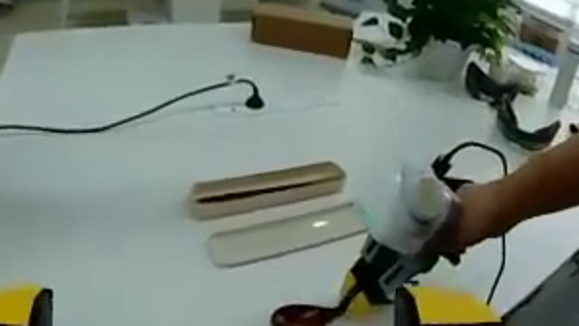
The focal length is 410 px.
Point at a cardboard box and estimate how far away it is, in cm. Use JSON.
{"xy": [279, 26], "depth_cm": 120.8}
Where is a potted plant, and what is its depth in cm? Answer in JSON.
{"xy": [457, 12], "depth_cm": 104.5}
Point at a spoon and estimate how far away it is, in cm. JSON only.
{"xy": [297, 323], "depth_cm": 37.9}
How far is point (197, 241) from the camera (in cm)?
49.8
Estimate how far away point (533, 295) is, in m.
0.42
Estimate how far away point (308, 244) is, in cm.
50.7
